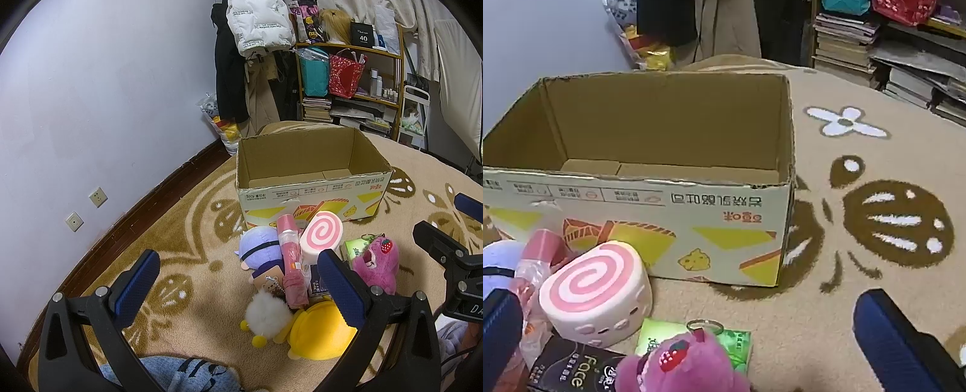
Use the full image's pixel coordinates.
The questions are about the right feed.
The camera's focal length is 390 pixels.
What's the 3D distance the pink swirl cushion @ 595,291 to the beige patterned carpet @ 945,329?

~10.7 inches

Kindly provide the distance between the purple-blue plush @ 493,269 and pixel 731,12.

~43.4 inches

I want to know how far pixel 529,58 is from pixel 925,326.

~48.8 inches

